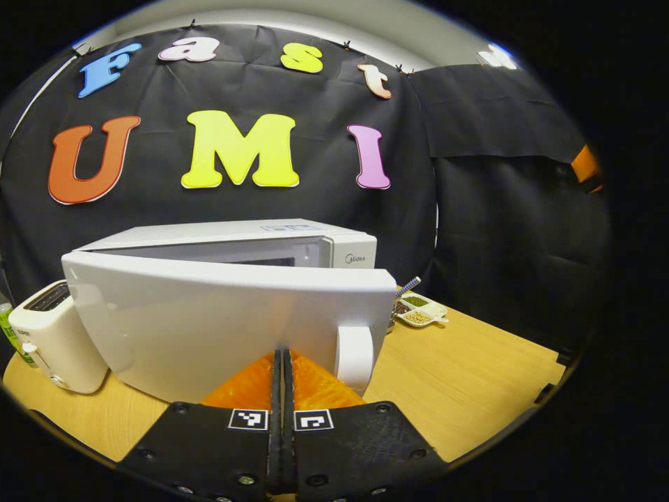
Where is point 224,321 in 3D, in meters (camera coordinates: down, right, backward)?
(0.052, -0.069, -0.124)

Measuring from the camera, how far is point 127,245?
15.2 centimetres

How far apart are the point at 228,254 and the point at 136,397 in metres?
0.281

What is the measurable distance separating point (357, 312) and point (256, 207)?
0.521m

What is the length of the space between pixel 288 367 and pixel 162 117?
706mm

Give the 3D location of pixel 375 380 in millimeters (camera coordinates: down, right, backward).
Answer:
(229, 76, -295)

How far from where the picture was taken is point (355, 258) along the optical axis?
0.279 meters

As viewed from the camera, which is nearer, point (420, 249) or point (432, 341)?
point (432, 341)

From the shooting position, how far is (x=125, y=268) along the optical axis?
10.2 centimetres

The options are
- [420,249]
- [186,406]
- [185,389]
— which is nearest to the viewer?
[186,406]

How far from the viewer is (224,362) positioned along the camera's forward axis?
0.133m

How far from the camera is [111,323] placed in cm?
10.6

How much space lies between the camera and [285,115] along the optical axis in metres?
0.576

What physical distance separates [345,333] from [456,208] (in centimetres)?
98.9

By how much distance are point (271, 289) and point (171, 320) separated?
0.081 meters

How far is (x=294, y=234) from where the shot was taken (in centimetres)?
26.3

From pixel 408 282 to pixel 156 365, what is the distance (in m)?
0.966

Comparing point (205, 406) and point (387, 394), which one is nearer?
point (205, 406)

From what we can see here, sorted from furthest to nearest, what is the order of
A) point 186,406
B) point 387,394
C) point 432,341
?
point 432,341, point 387,394, point 186,406

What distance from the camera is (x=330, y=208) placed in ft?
2.265

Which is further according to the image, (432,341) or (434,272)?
(434,272)

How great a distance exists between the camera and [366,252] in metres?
0.287

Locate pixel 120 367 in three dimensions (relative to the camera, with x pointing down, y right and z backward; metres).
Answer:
(0.150, -0.223, -0.122)
